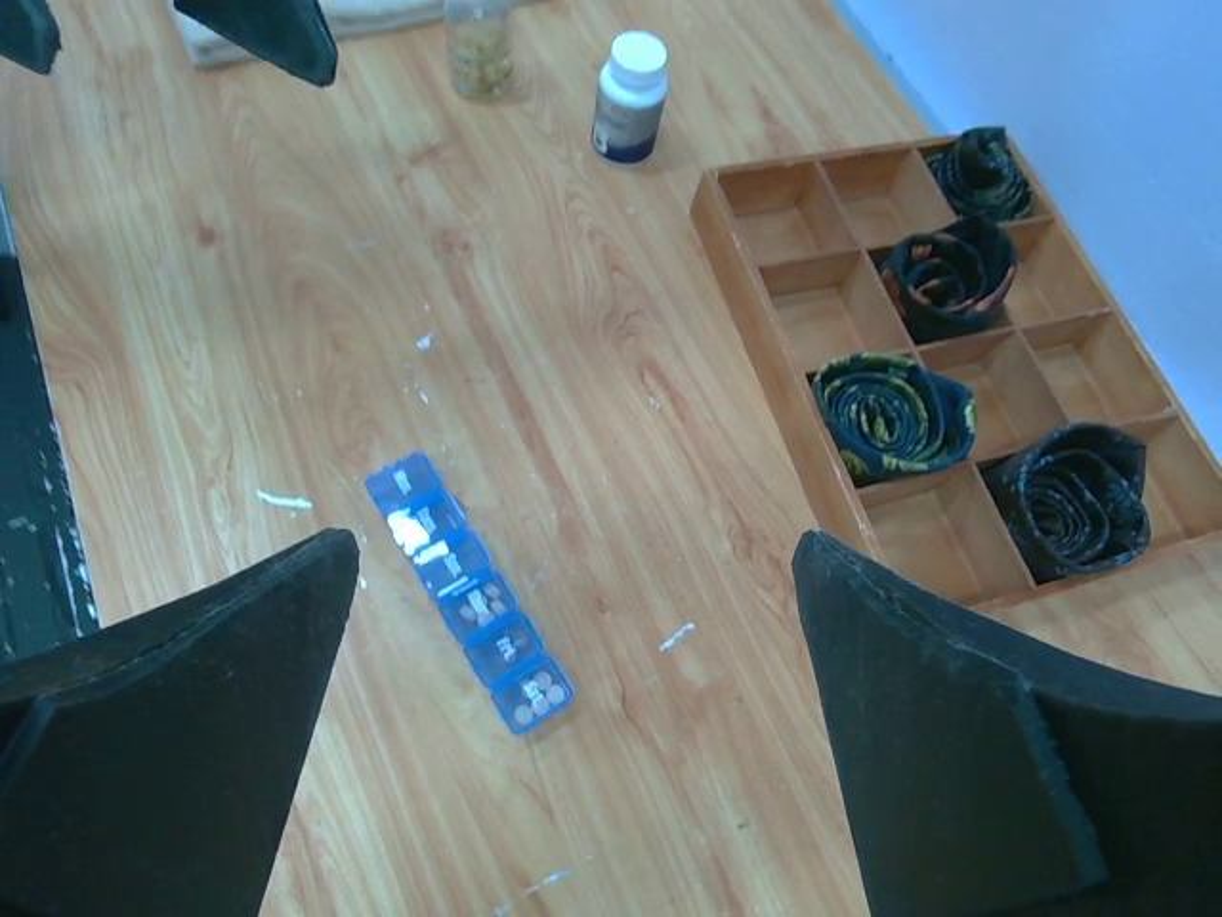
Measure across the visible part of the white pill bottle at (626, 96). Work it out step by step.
Actual size: about 4.7 cm
Endpoints: (598, 93), (663, 102)
Apparent size = sqrt((663 - 598)^2 + (102 - 93)^2) = 66 px
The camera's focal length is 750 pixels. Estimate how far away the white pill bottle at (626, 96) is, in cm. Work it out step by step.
Depth = focal length * actual size / apparent size = 750 * 4.7 / 66 = 53.4 cm
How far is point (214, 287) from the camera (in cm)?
49.5
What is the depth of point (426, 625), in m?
0.425
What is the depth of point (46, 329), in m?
0.467
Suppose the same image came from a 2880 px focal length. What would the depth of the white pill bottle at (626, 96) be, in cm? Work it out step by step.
Depth = focal length * actual size / apparent size = 2880 * 4.7 / 66 = 205.1 cm
